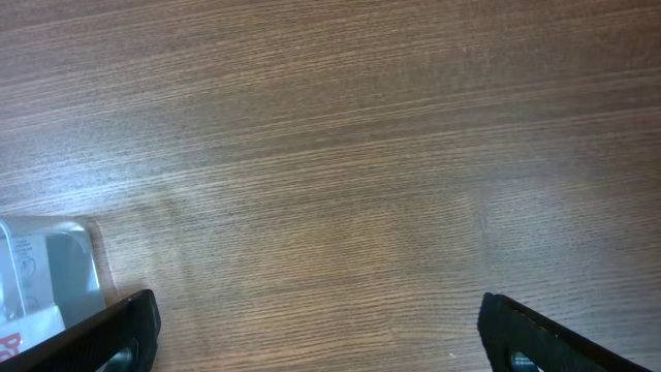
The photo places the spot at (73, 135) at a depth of 256 millimetres.
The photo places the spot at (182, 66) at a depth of 257 millimetres.
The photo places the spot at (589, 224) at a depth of 241 millimetres.
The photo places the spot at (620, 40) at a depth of 249 millimetres.
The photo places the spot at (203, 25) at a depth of 259 millimetres.
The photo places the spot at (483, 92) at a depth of 249 millimetres.
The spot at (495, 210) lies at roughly 244 millimetres from the camera.
